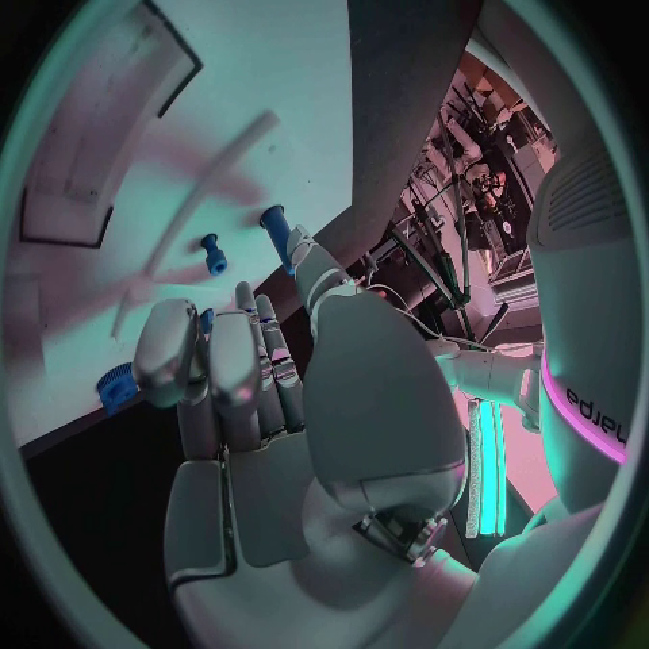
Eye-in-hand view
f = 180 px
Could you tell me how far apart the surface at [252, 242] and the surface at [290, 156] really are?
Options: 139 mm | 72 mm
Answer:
72 mm
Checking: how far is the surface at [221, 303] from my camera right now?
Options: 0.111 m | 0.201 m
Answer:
0.201 m
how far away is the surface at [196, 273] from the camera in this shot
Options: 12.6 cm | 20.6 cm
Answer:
12.6 cm
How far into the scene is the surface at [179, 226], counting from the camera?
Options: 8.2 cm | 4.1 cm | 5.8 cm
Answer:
8.2 cm
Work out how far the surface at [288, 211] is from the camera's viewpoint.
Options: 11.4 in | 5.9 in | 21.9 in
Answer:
5.9 in
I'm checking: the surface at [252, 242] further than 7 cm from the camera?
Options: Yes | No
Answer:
Yes
